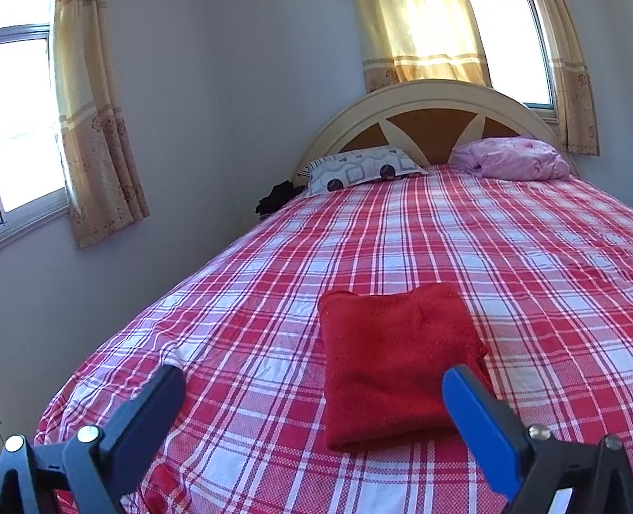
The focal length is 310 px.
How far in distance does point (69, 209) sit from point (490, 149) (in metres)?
1.962

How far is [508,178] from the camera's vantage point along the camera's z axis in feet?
3.890

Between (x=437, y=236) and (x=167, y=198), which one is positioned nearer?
(x=437, y=236)

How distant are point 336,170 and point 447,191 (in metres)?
0.559

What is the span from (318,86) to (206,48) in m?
0.943

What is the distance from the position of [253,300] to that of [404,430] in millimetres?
403

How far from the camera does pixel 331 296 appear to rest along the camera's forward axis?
1.562ft

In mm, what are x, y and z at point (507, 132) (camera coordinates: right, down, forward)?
(1141, -770, 1492)

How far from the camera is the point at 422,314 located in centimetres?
37.9

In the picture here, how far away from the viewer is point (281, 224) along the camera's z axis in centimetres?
106.3

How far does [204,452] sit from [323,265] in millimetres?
482

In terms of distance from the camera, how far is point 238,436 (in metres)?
0.298

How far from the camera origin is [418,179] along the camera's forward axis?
54.42 inches

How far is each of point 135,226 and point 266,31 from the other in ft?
5.186

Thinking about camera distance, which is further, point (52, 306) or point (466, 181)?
point (466, 181)

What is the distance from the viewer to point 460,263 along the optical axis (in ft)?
1.890

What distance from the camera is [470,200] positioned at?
0.979 metres

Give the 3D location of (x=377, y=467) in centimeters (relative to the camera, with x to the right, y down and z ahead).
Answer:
(5.9, 19.7, 23.8)

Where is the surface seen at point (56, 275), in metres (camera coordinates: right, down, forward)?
(-1.083, 0.055, 0.953)

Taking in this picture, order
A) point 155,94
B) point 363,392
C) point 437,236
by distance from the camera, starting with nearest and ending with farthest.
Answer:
point 363,392, point 437,236, point 155,94

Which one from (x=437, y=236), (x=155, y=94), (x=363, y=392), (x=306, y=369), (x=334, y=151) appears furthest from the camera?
(x=334, y=151)

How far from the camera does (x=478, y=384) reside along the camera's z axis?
0.086m

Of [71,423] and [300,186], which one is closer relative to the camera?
[71,423]
